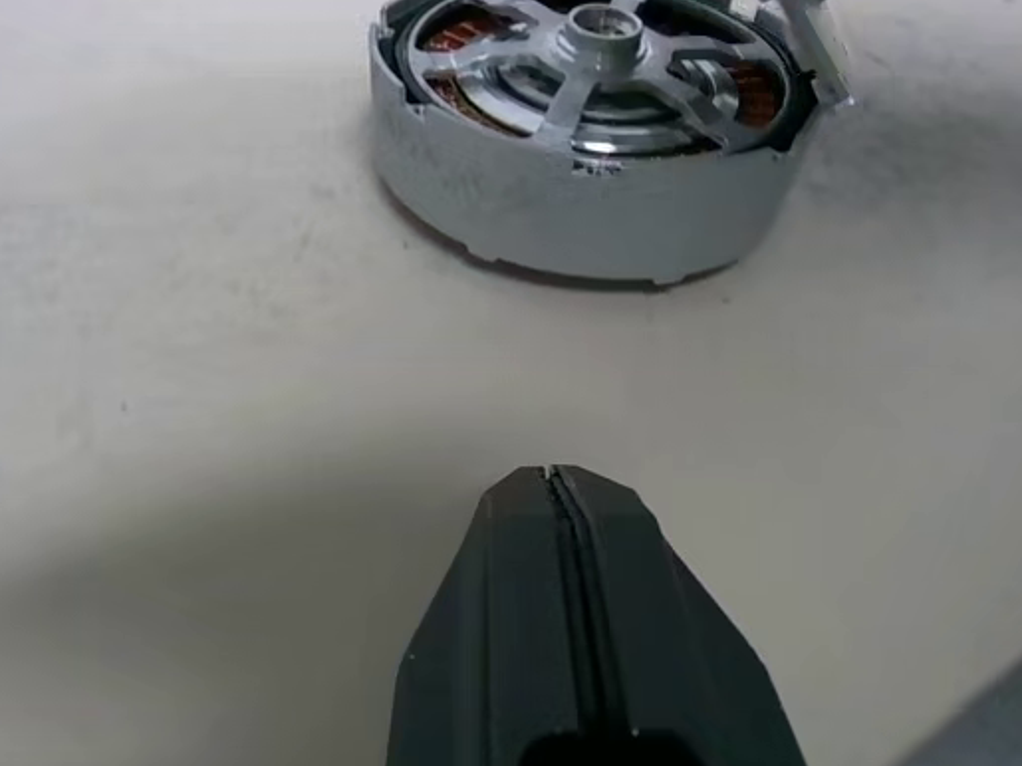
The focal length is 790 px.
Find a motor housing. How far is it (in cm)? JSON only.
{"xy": [584, 185], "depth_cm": 13.7}
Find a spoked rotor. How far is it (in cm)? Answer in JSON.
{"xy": [596, 56], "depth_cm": 15.4}
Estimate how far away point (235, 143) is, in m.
0.175
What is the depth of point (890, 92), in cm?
21.9
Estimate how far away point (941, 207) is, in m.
0.182
